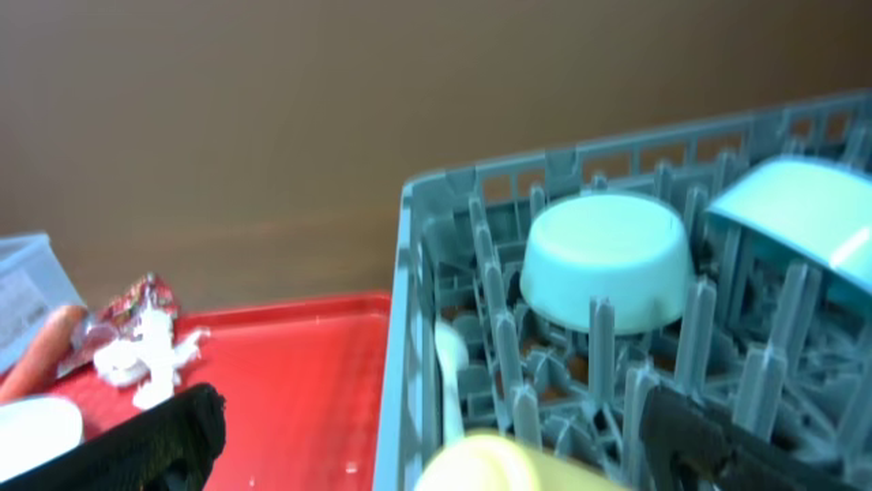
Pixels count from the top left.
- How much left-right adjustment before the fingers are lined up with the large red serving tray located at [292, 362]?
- 121 mm left to line up with the large red serving tray located at [292, 362].
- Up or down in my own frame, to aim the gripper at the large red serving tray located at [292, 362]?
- In the gripper's frame, the vertical direction toward the large red serving tray located at [292, 362] is down.
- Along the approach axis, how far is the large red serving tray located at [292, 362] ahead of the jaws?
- 229 mm forward.
